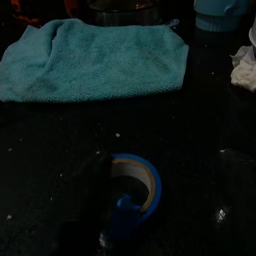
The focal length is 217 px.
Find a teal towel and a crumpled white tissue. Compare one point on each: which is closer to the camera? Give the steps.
Teal towel: pixel (93, 59), depth ≈ 26.0 cm
Crumpled white tissue: pixel (253, 75), depth ≈ 23.3 cm
Depths: 23.3 < 26.0
Answer: crumpled white tissue
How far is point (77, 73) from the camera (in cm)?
24.4
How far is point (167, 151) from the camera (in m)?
0.177
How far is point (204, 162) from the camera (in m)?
0.168
